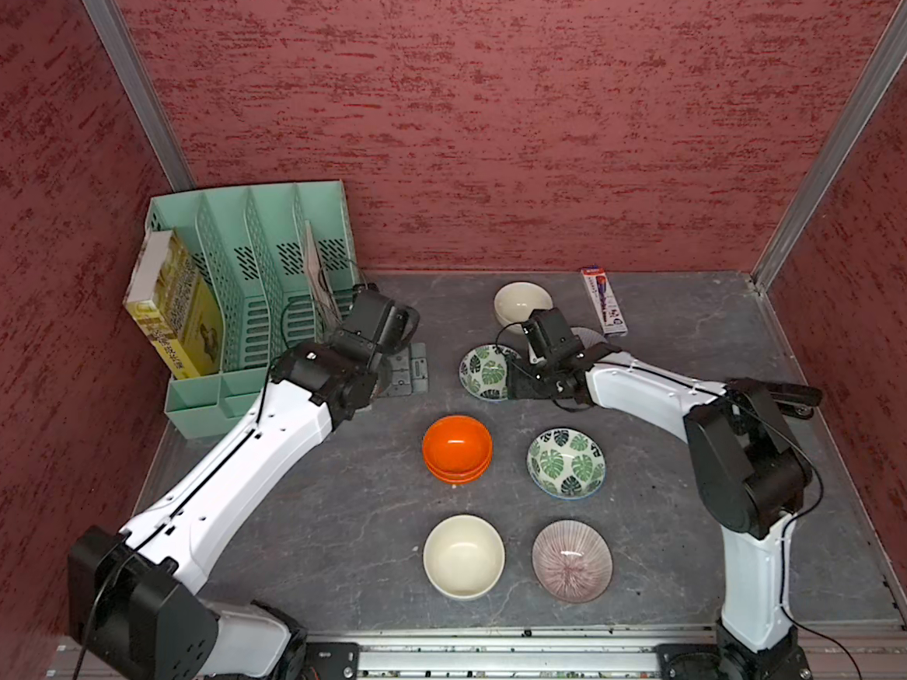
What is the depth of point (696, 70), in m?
0.919
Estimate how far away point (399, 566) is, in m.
0.850
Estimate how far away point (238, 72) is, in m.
0.923
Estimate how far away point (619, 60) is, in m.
0.905
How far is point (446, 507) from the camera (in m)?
0.906
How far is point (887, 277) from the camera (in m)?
0.909
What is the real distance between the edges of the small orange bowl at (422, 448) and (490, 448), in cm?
11.2
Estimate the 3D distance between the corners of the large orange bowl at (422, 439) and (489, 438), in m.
0.110
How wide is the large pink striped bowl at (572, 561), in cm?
11.6
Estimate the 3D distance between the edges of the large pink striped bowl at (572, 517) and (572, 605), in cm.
11.8
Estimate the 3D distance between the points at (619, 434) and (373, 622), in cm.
49.9
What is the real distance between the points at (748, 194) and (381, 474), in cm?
87.8
